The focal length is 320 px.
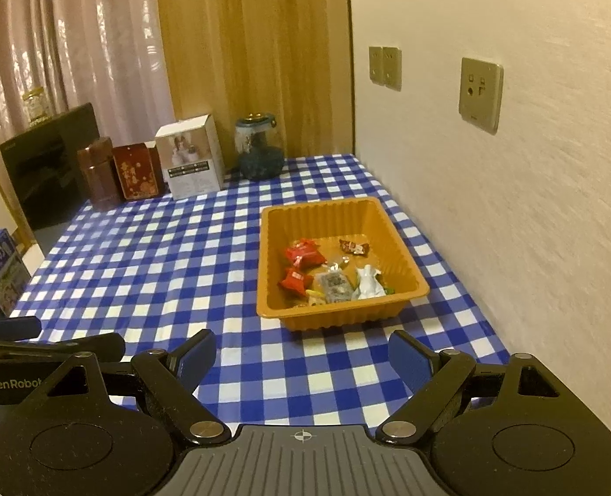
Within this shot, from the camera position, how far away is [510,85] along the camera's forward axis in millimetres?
293

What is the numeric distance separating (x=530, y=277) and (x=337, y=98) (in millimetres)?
736

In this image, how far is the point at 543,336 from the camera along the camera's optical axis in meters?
0.300

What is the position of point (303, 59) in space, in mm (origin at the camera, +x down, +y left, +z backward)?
(-512, 4, -789)

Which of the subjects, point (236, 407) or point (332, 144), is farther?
point (332, 144)

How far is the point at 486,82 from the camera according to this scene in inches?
12.93

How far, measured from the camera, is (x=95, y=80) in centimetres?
134.0

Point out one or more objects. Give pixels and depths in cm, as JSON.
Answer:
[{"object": "white wrapper", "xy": [369, 283], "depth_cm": 45.6}, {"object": "grey packet", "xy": [335, 286], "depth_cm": 47.0}, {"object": "dark candy", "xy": [354, 248], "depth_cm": 56.3}]

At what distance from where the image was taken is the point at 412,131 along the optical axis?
0.578 meters

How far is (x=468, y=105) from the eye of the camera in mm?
378

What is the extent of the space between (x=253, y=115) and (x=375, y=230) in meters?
0.475

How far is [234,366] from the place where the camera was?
0.393m

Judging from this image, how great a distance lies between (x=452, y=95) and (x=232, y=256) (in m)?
0.460

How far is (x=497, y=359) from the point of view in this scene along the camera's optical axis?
0.357m

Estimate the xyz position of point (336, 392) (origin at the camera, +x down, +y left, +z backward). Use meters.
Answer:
(0.167, -0.036, -0.353)

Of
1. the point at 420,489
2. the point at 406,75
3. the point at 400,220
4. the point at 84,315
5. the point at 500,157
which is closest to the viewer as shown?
the point at 420,489

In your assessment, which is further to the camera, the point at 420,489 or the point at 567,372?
the point at 567,372

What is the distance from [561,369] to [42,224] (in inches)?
58.80
